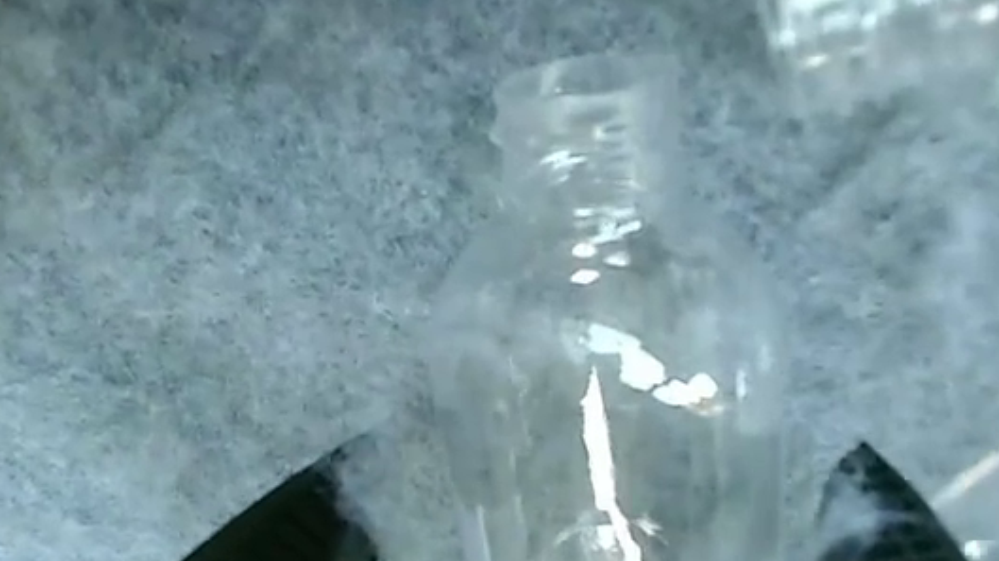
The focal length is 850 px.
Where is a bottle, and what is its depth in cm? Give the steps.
Location: (607, 361)
Endpoints: (437, 417), (780, 417)
Size in pixels = 780 − 437 = 343 px
Actual size ≈ 5.2 cm
Depth = focal length × actual size ÷ size in pixels = 850 × 5.2 ÷ 343 = 12.9 cm
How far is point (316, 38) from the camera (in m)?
0.108
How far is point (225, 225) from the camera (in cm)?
12.6
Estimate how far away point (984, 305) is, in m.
0.110
